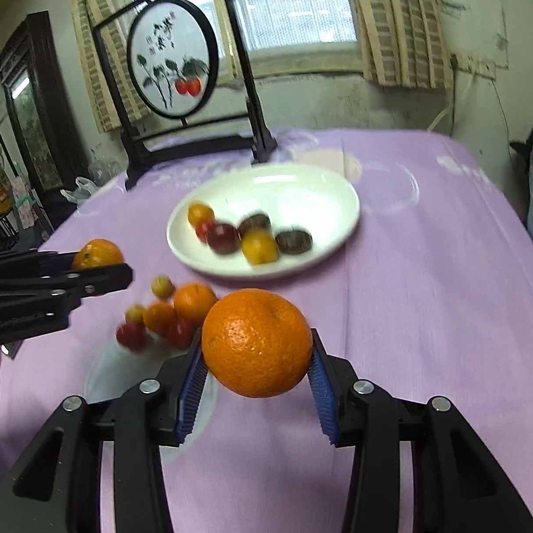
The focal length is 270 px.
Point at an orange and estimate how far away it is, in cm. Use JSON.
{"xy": [257, 339], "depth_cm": 9.2}
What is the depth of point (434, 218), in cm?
29.9
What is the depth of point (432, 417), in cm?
5.6
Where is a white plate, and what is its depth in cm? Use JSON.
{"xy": [315, 199], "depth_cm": 38.1}
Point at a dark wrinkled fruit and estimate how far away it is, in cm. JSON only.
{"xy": [294, 242], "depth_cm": 29.1}
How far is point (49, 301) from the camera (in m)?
0.100
